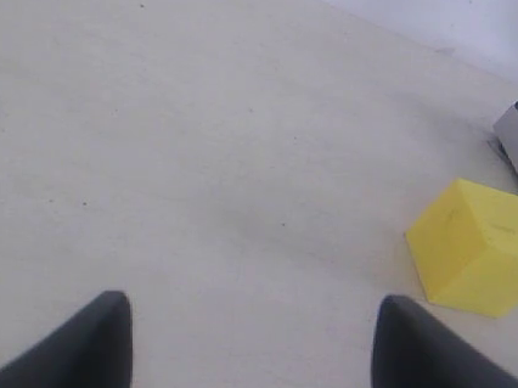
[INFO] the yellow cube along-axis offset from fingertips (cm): 21.4
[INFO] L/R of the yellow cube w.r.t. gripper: right
